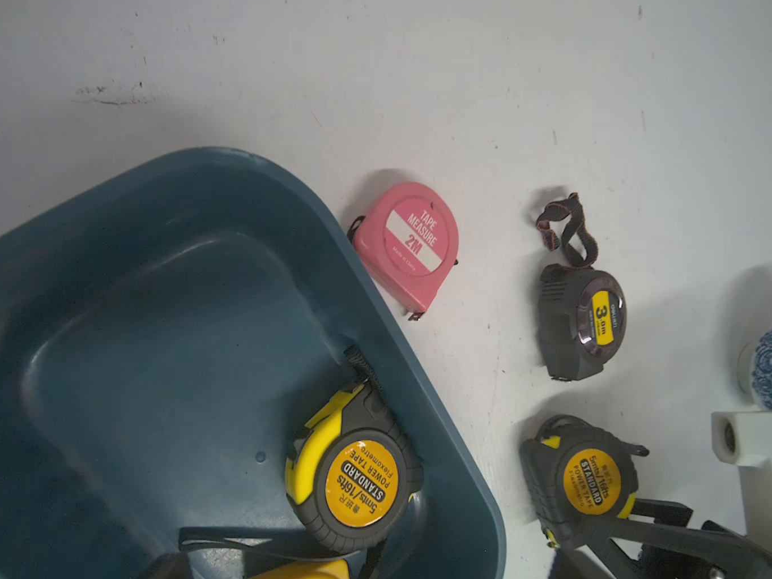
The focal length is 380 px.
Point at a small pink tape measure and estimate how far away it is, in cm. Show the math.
Pixel: (405, 238)
Endpoints: (376, 203), (444, 279)
Size in the image = sqrt((444 - 376)**2 + (279 - 203)**2) = 102 px
Actual size ~ 6.1 cm
Depth = focal length * actual size / size in the image = 380 * 6.1 / 102 = 22.7 cm
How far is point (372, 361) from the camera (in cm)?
20.3
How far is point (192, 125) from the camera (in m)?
0.20
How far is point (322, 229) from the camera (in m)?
0.17
